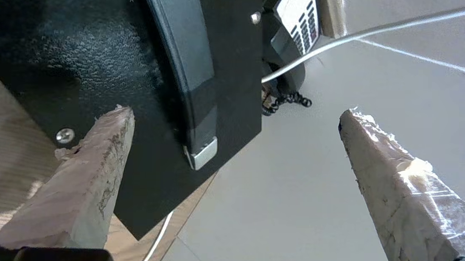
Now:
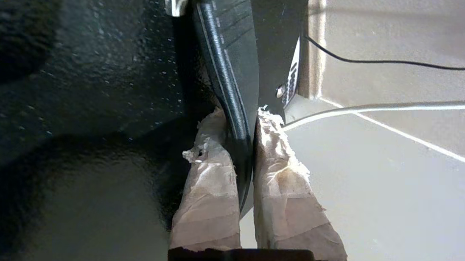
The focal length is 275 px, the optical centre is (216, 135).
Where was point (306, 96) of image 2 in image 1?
[332, 36]
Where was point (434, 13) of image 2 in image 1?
out of view
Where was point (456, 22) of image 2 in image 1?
out of view
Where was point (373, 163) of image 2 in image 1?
[402, 93]
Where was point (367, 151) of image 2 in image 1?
[396, 82]
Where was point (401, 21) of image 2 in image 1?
out of view
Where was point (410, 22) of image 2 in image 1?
out of view
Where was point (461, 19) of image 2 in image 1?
out of view
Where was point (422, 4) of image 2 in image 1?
out of view
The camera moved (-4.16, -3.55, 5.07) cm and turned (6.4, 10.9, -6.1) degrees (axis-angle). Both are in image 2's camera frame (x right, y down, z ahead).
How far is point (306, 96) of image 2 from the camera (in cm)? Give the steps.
Match in image 1: (332, 36)
Lens distortion: small
With the camera's turn undone = (332, 36) rotated by (-6.4, -10.9, 6.1) degrees = (279, 83)
Parallax in x = 279 - 306 = -27 px
Pixels from centre = 279 - 216 = 63 px
Depth = (focal length * move right - pixels from centre * move ahead) / parallax = (275 * (-4.16) - 63 * 5.07) / (-27) = (-1144 - 319.41) / (-27) = -1463.41 / (-27) = 54.2 cm
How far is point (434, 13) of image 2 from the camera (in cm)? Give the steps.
Match in image 1: out of view, so can't triangulate
Depth ~ 28.5 cm
